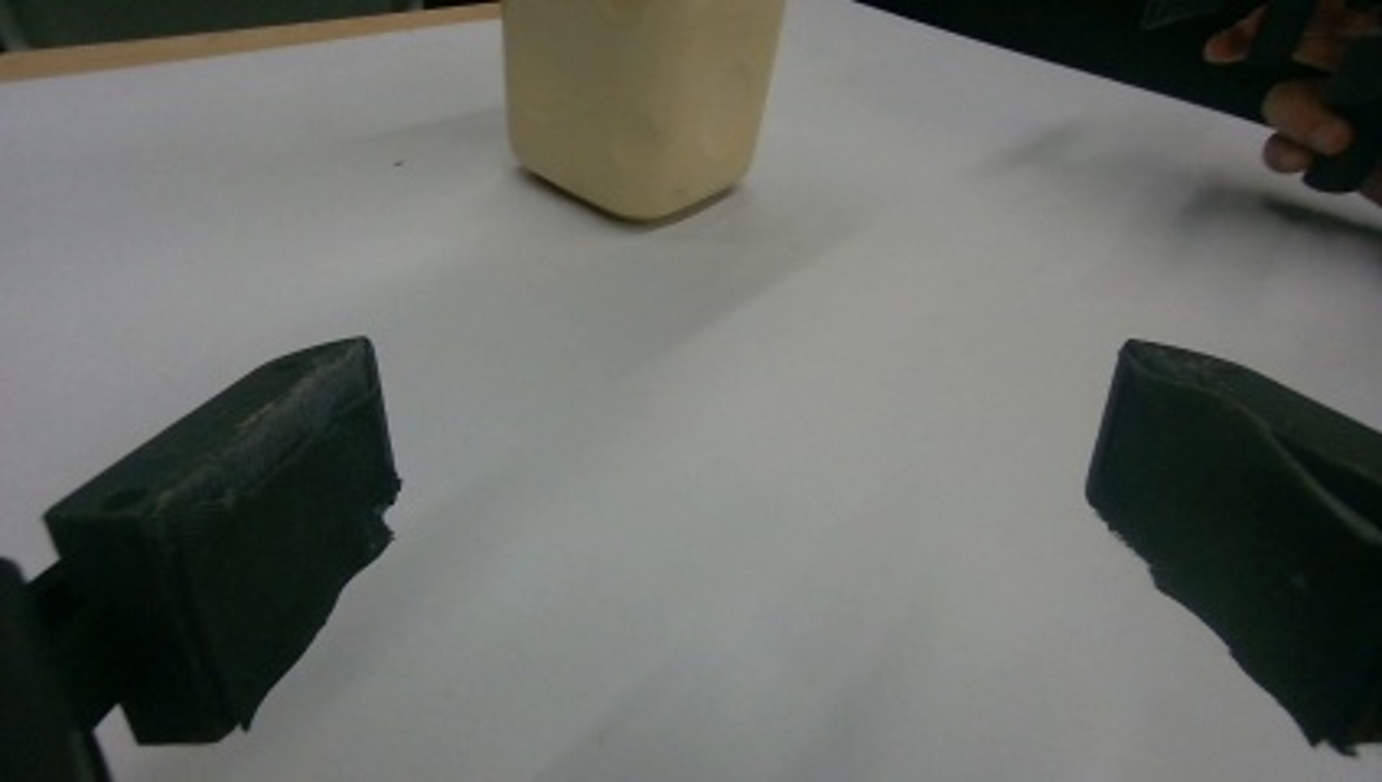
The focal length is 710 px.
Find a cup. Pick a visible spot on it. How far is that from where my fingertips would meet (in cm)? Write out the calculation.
Where the fingertips would meet: pixel (755, 431), depth ≈ 11.2 cm
Cup: pixel (637, 99), depth ≈ 22.9 cm
Ahead = object depth − fingertip depth = 22.9 − 11.2 = 11.7 cm
Right of the fingertips ≈ -2.7 cm
Down from the fingertips ≈ -10.1 cm
Straight-line distance = √(ahead² + right² + down²) = √(11.7² + (-2.7)² + (-10.1)²) = 15.7 cm
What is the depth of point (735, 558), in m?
0.156
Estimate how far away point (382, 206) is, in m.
0.250
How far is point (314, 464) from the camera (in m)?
0.072
